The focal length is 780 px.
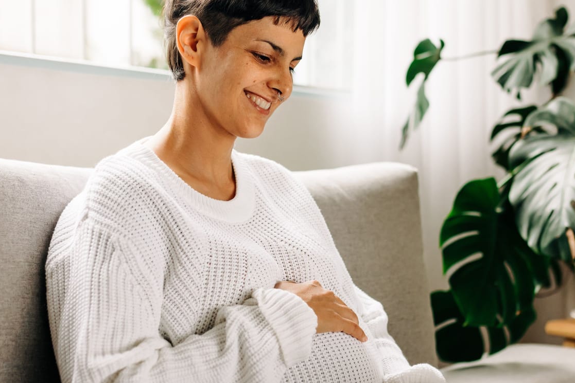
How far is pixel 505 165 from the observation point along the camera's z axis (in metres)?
2.23

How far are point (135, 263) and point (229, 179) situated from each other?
295 millimetres

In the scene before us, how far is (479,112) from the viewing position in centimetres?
245

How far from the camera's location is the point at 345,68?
2258 mm

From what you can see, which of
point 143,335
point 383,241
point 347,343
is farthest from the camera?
point 383,241

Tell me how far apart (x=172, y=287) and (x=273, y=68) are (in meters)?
0.33

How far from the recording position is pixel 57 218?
102 cm

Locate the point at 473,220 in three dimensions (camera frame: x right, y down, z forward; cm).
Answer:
(44, 7, 184)

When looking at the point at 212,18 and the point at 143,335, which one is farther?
the point at 212,18

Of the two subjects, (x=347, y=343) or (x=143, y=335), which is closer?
(x=143, y=335)

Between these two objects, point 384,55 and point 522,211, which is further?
point 384,55

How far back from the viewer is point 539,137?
191 cm

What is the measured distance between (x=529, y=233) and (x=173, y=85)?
33.3 inches

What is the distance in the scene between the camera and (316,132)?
2.10 meters

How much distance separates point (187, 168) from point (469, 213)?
100cm

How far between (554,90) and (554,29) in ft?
0.70

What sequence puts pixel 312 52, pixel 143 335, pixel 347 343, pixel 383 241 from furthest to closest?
pixel 312 52 > pixel 383 241 > pixel 347 343 > pixel 143 335

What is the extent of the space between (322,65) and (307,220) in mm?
1098

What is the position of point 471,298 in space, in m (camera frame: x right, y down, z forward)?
(0.42, 0.24, 1.75)

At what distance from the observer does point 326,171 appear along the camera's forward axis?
62.8 inches

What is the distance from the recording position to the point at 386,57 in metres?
2.23

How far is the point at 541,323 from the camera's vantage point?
271 centimetres

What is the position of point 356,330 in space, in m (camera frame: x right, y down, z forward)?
(0.09, 0.18, 1.02)
